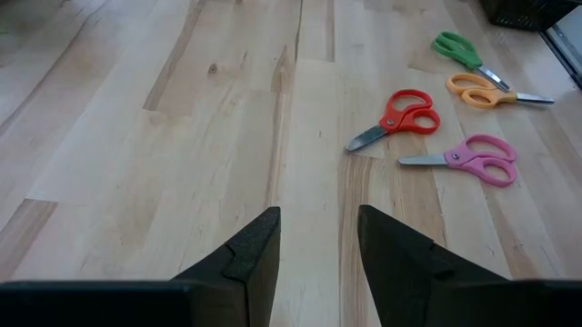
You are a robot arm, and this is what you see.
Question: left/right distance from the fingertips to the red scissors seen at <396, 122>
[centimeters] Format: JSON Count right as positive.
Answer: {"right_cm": 8.7}

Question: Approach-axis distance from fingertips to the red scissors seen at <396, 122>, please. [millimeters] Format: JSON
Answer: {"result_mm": 179}

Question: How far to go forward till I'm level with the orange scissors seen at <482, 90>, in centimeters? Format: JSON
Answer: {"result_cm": 23.8}

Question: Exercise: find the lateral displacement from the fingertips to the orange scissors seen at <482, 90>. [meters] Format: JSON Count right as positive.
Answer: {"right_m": 0.199}

